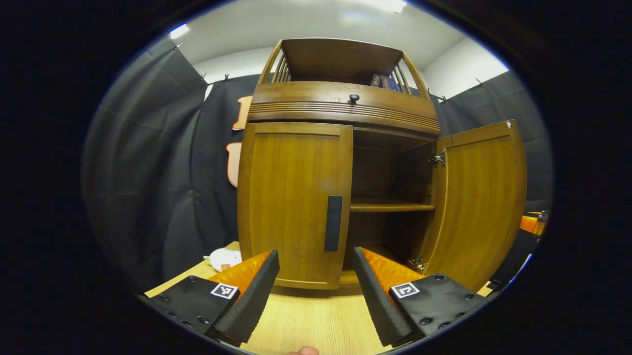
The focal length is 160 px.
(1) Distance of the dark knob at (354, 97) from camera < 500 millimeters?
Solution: yes
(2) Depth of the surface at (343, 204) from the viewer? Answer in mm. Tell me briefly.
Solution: 363 millimeters or so.
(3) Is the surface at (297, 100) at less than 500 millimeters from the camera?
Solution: yes
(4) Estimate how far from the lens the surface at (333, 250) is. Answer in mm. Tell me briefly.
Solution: 331 millimeters, roughly.
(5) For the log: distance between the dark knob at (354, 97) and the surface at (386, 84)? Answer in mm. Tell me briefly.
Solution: About 425 millimeters apart.
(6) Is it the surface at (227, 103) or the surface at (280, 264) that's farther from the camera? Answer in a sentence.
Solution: I think the surface at (227, 103).
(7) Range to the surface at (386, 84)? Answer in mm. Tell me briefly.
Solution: About 568 millimeters from the camera.
